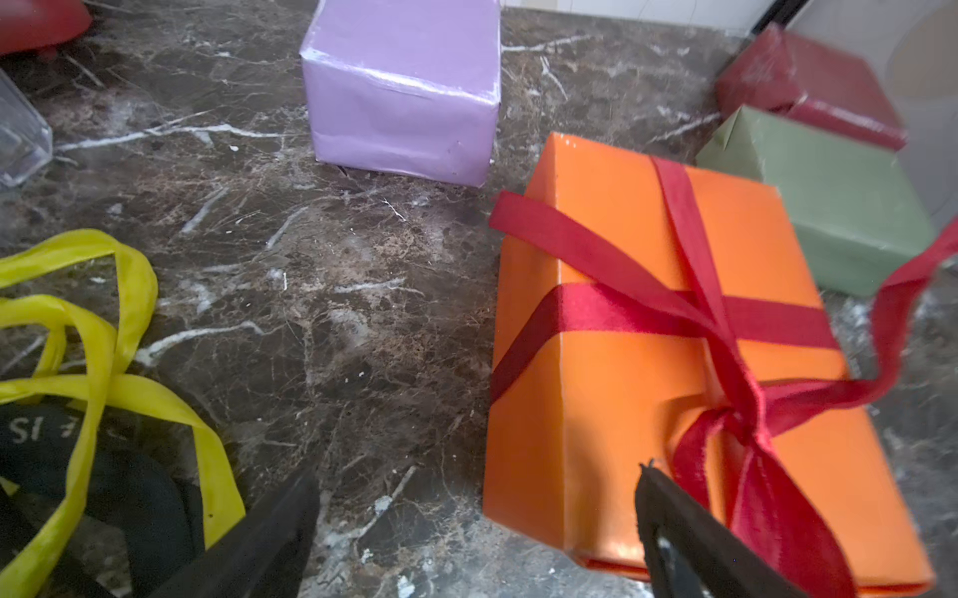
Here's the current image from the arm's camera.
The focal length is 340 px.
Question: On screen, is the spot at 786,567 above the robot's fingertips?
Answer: No.

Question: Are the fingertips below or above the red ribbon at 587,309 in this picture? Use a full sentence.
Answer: In the picture, the fingertips are below the red ribbon at 587,309.

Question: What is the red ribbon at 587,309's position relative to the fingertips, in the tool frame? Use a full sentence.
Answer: The end effector reaches the red ribbon at 587,309 with its fingertips after moving 4.4 centimeters to the right, 2.5 centimeters up and 5.3 centimeters forward.

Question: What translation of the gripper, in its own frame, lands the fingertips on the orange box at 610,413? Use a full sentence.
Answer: Expressed in the hand's own frame, the displacement to the orange box at 610,413 is 4.7 centimeters to the right, 0.2 centimeters up and 2.5 centimeters forward.

